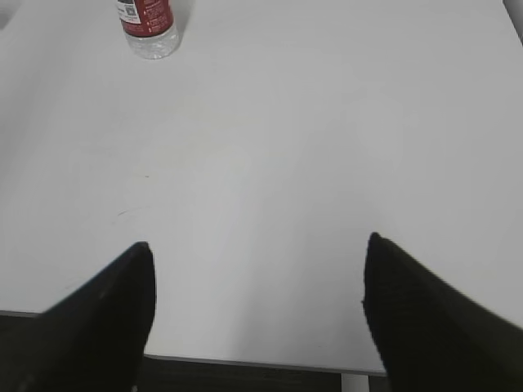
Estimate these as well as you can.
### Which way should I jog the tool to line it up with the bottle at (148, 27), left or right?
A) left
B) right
A) left

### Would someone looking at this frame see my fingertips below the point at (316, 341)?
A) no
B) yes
A) no

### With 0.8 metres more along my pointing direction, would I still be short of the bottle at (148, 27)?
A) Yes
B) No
B) No

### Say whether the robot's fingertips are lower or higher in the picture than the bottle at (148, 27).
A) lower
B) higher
A) lower

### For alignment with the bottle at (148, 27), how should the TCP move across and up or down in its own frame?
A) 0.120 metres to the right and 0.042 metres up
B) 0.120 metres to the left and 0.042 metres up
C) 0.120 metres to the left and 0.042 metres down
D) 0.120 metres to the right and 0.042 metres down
B) 0.120 metres to the left and 0.042 metres up

